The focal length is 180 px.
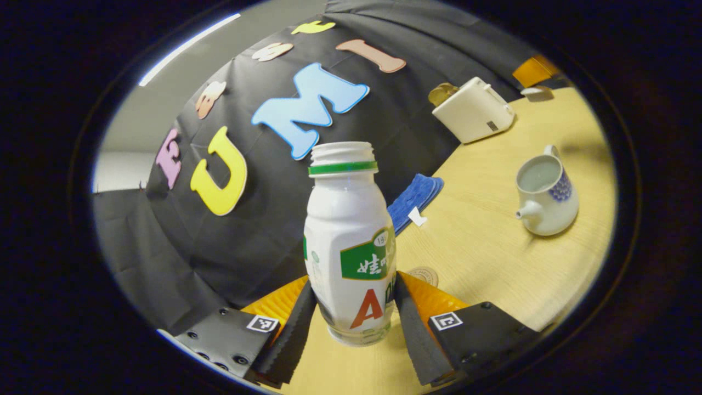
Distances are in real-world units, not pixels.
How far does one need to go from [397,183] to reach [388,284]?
495mm

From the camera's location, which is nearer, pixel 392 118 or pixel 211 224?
pixel 392 118

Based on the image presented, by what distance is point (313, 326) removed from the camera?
0.33 metres

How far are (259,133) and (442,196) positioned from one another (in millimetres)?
655

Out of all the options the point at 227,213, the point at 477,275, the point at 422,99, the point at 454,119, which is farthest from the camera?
the point at 227,213

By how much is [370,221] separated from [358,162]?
3.4 cm

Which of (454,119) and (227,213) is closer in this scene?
(454,119)

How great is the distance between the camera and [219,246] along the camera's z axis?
0.67 m

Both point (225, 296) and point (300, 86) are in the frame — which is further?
point (225, 296)

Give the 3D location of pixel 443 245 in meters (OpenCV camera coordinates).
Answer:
(0.153, 0.084, 0.253)

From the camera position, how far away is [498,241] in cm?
15.9

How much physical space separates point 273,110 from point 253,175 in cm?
29.4

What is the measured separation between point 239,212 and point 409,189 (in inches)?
26.07

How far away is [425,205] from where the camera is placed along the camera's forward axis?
16.04 inches

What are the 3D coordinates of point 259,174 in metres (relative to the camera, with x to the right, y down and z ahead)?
(-0.343, -0.111, 0.583)

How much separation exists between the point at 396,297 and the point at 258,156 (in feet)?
2.15

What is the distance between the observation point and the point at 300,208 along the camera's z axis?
590 millimetres

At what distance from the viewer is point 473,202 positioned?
268 millimetres

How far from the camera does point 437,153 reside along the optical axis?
530 mm

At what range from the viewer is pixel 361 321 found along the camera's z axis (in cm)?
9.2

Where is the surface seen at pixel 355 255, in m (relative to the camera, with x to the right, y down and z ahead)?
(0.002, 0.031, 0.084)

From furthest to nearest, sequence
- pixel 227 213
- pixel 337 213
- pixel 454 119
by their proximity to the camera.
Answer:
pixel 227 213, pixel 454 119, pixel 337 213

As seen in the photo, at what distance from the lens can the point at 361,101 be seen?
19.79 inches
